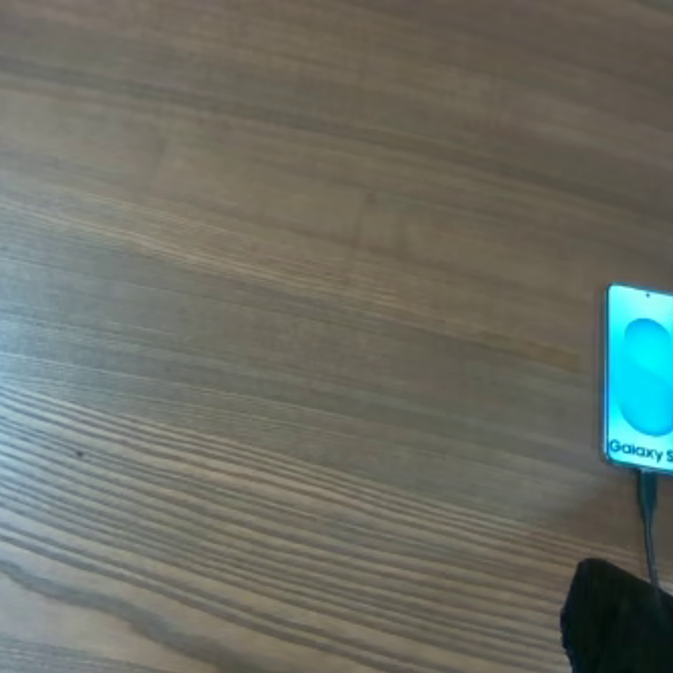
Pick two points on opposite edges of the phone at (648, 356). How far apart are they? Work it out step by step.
Actual size ~ 14.3 cm
Edge pixels: (648, 291), (648, 468)
Size in pixels = 468 - 291 = 177 px
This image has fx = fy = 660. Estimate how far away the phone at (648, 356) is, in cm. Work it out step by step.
Distance from the camera = focal length * actual size / size in pixels = 660 * 14.3 / 177 = 53.3 cm
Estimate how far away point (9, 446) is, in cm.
43.3
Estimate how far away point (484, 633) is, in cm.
43.5
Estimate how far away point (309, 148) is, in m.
0.52
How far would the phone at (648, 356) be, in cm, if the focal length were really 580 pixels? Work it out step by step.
Distance from the camera = focal length * actual size / size in pixels = 580 * 14.3 / 177 = 46.9 cm
